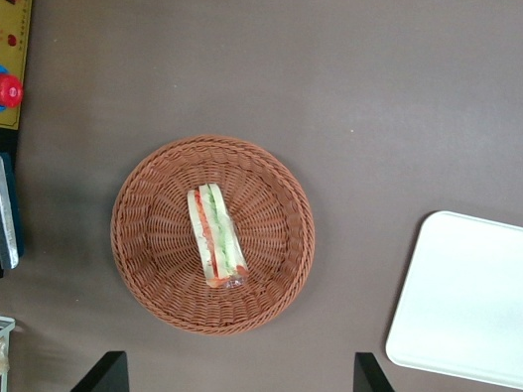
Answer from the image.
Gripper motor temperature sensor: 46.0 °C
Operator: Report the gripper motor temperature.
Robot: The gripper motor temperature is 46.0 °C.
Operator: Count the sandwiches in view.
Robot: There is one sandwich.
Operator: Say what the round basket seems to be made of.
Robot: It seems to be made of woven wicker or a wicker-like material.
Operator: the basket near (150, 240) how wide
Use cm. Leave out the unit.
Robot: 29.4
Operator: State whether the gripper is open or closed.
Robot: The gripper is open.
